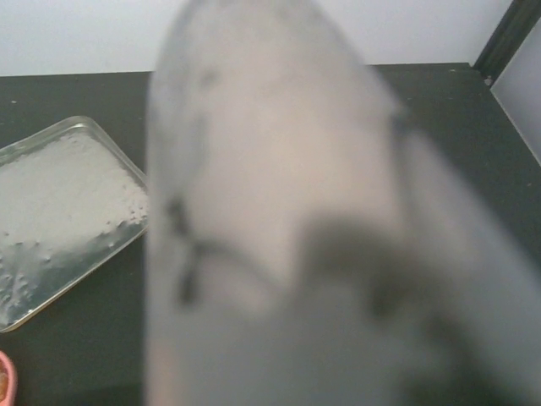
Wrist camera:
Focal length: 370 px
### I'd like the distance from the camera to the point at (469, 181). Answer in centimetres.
It's roughly 41 centimetres from the lens.

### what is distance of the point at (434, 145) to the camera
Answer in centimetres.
Around 44 centimetres.

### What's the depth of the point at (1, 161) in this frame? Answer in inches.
Maybe 15 inches.

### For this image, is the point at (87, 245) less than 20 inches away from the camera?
Yes.

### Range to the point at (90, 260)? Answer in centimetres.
Depth: 32 centimetres.

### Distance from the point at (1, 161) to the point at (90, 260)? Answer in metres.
Roughly 0.17 metres in a straight line.

